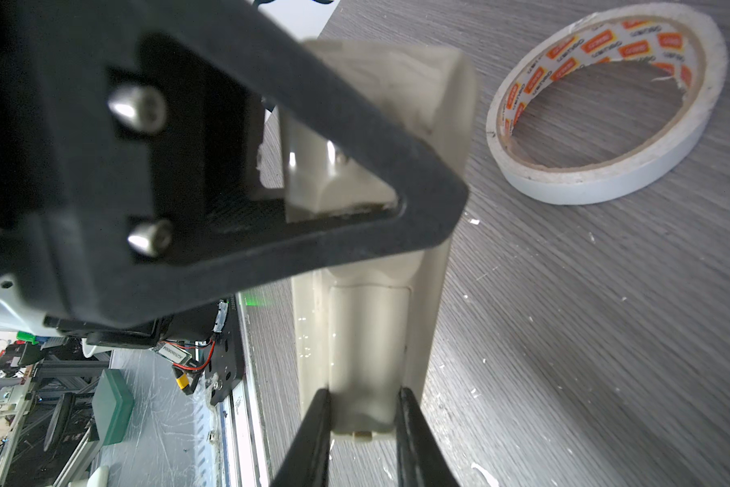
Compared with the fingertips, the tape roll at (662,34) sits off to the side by 144 millimetres right.
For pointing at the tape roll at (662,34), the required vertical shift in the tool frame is up.
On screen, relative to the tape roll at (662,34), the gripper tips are lower.
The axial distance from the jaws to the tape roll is 94 millimetres.
